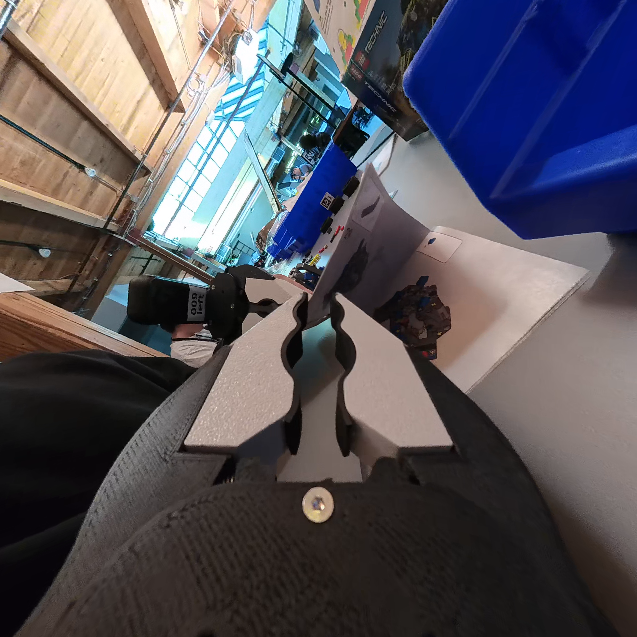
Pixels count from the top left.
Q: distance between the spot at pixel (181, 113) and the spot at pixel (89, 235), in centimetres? 268.7 centimetres.
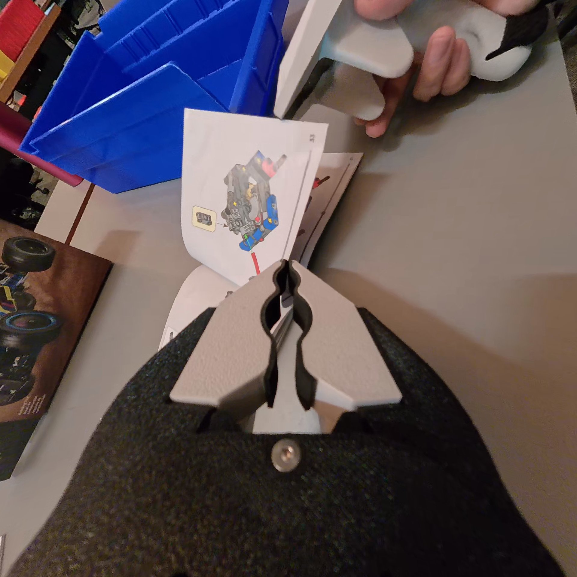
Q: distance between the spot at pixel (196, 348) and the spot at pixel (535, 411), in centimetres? 15.4 centimetres.
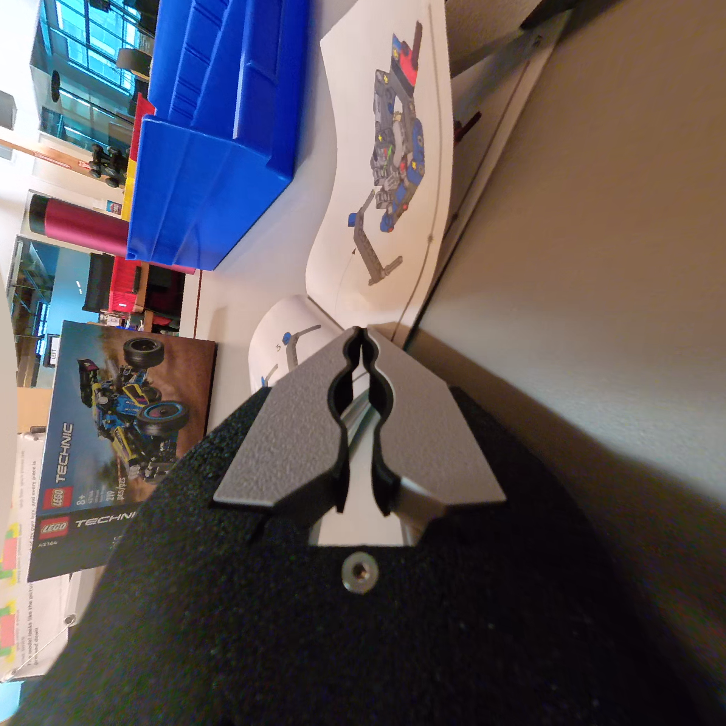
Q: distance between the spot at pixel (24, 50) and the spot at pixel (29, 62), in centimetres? 12.9 centimetres.
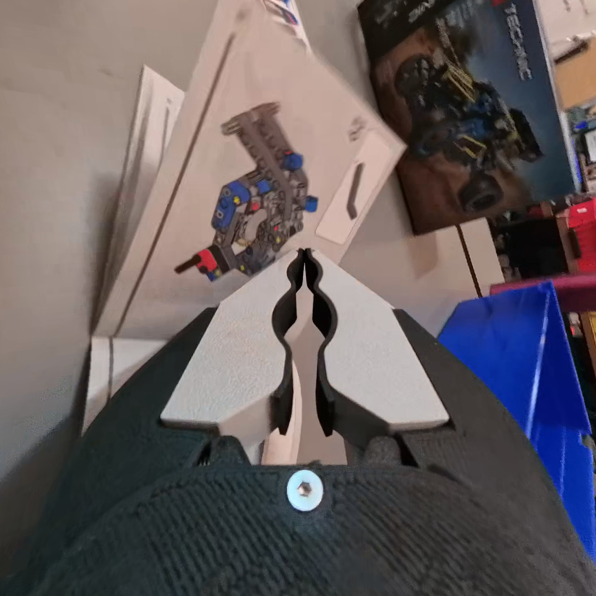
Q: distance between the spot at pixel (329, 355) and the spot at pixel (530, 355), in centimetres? 24.6 centimetres.
